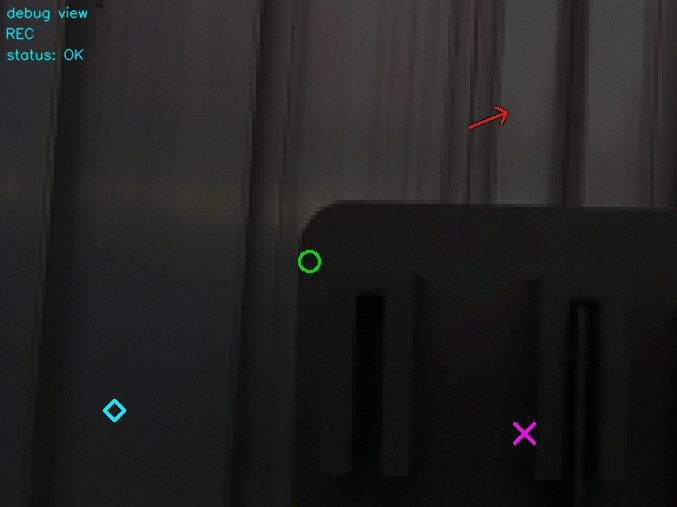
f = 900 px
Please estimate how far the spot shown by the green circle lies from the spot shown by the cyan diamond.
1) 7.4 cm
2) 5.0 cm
2) 5.0 cm
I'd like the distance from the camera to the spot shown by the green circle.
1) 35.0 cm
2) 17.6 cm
2) 17.6 cm
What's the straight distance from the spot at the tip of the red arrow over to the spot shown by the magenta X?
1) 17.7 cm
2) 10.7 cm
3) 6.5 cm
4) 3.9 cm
3) 6.5 cm
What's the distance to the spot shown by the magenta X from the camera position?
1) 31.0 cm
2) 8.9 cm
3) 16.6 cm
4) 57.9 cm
3) 16.6 cm
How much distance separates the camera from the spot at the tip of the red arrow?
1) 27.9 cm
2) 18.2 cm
2) 18.2 cm
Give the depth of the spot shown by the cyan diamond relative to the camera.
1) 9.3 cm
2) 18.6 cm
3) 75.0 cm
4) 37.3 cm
2) 18.6 cm
